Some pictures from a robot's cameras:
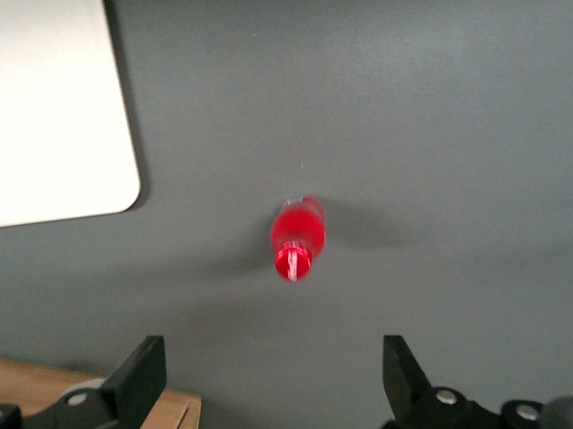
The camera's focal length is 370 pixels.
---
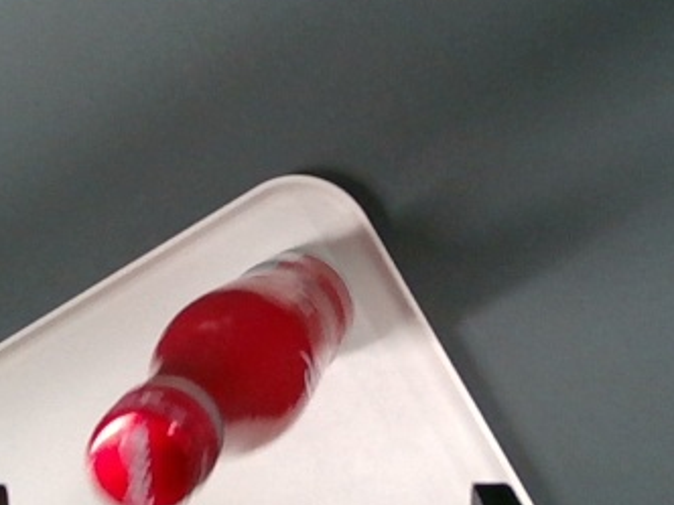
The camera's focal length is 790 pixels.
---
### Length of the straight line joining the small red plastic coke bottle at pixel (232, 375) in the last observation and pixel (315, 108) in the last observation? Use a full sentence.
Measured point to point, the small red plastic coke bottle at pixel (232, 375) in the last observation and pixel (315, 108) in the last observation are 16.7 cm apart.

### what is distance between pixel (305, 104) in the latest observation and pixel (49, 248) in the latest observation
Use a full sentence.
The straight-line distance between pixel (305, 104) in the latest observation and pixel (49, 248) in the latest observation is 14.2 cm.

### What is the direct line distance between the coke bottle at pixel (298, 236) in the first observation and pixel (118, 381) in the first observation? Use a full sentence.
The segment joining the coke bottle at pixel (298, 236) in the first observation and pixel (118, 381) in the first observation has a length of 19.7 cm.

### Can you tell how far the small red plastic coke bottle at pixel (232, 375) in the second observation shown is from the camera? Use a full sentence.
Seen from the camera, the small red plastic coke bottle at pixel (232, 375) in the second observation shown lies at a depth of 21.7 cm.

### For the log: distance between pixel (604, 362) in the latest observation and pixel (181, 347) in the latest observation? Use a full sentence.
Between pixel (604, 362) in the latest observation and pixel (181, 347) in the latest observation, the distance is 20.7 cm.

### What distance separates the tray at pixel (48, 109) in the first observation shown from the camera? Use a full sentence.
The distance between the camera and the tray at pixel (48, 109) in the first observation shown comes out to 42.4 cm.

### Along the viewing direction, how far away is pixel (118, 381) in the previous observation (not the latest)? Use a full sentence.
The camera is separated from pixel (118, 381) in the previous observation (not the latest) by 10.8 cm.

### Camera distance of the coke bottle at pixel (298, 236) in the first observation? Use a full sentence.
Along the camera's viewing axis, the coke bottle at pixel (298, 236) in the first observation is 29.4 cm out.

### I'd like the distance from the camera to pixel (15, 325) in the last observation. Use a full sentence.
The estimated depth of pixel (15, 325) in the last observation from the camera is 37.7 cm.

